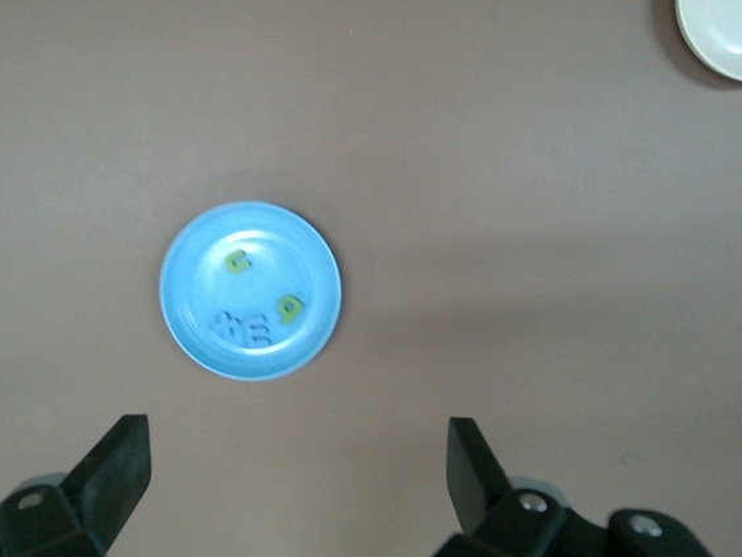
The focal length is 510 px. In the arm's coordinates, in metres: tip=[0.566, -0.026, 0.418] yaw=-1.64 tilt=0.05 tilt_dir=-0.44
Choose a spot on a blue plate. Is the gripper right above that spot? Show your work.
Blue plate: at (207, 274)
Going straight down, the gripper lands at: (315, 295)
Offset right in the picture ≈ -0.122 m
Offset up in the picture ≈ 0.026 m
Picture right, in the arm's axes = (cos(yaw), sin(yaw)) = (cos(-1.64), sin(-1.64)) = (-0.069, -0.998)
Picture up, in the arm's axes = (-sin(yaw), cos(yaw)) = (0.998, -0.069)
Move = offset right · picture right + offset up · picture up = -0.122 · (-0.069, -0.998) + 0.026 · (0.998, -0.069) = (0.034, 0.120) m
New position = tip + move = (0.566, -0.026) + (0.034, 0.120) = (0.600, 0.094) m
Length of the move = √(0.034² + 0.120²) = 0.125 m
Lined up (within 0.02 m)? 0.125 ≥ 0.02, so no
